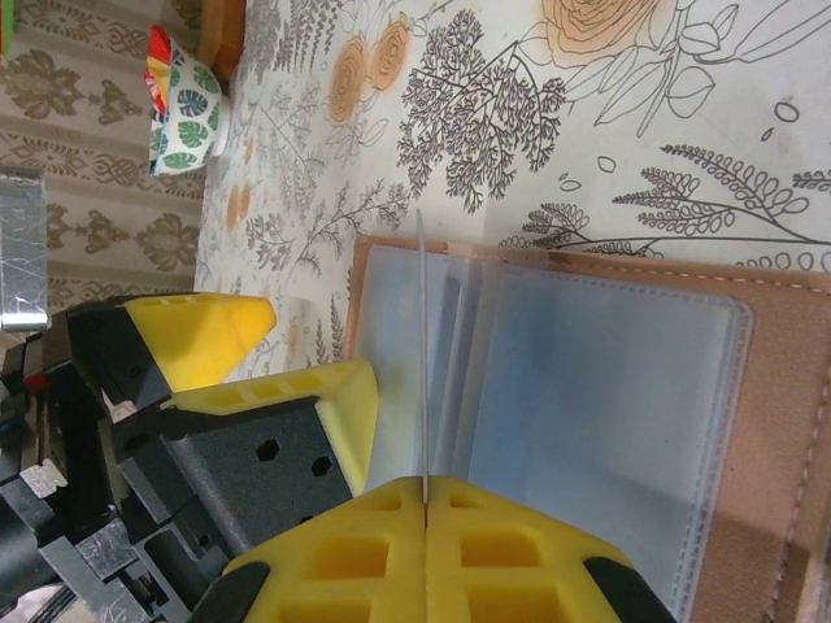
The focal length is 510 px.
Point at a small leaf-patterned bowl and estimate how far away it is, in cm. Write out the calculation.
Location: (191, 135)
Endpoints: (179, 173), (204, 67)
Size in the image = sqrt((204 - 179)^2 + (173 - 67)^2) = 109 px
Real size ≈ 9.1 cm
Depth = focal length * real size / size in the image = 510 * 9.1 / 109 = 42.6 cm
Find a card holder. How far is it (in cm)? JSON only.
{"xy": [581, 392], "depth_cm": 11.2}
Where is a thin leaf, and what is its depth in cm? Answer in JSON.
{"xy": [783, 35], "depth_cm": 8.3}
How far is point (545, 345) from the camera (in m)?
0.12
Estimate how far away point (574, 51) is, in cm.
12.1
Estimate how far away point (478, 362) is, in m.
0.14
